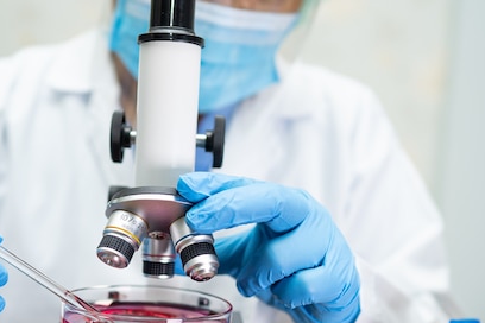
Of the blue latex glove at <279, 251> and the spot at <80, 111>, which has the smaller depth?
blue latex glove at <279, 251>
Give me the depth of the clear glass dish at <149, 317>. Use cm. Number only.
53.0
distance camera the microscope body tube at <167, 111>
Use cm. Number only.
53.8
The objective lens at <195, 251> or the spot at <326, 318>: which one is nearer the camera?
objective lens at <195, 251>
